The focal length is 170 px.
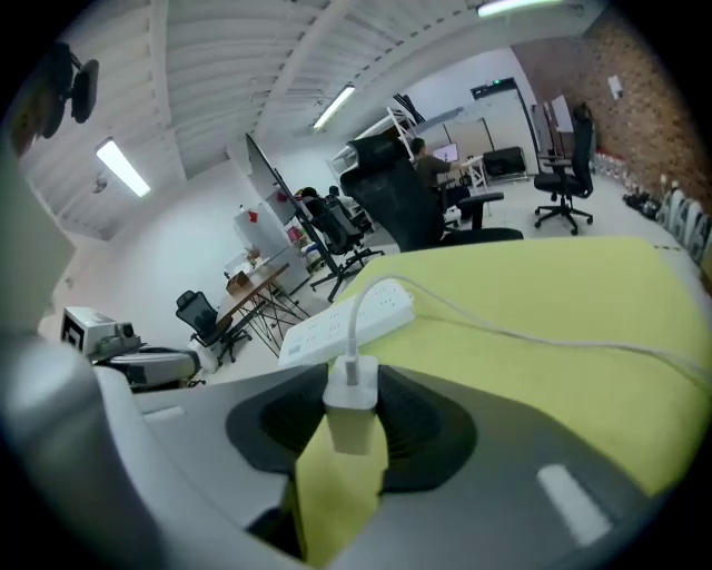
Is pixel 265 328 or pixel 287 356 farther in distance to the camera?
pixel 265 328

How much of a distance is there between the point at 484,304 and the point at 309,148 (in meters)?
4.465

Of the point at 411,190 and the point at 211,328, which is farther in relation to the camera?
the point at 211,328

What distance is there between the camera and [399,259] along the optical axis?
37.8 cm

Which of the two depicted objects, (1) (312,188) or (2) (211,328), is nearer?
(1) (312,188)

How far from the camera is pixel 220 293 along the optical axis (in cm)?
237.4

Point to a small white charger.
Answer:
(352, 414)

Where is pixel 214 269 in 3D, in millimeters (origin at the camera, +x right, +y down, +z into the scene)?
(-2302, -204, 2281)

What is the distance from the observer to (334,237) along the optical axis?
1884mm

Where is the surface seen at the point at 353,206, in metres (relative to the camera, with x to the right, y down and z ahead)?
(-0.027, -1.298, 2.727)

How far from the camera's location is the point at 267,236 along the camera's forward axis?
7.752 ft

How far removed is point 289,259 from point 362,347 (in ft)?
8.933

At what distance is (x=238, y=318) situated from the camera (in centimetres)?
252.3

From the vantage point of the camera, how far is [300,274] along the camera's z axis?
2.840 metres

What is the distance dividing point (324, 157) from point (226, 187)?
231.9 centimetres

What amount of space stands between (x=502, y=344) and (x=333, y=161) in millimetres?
4612

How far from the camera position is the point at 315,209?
169.6 cm

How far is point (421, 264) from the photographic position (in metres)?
0.319
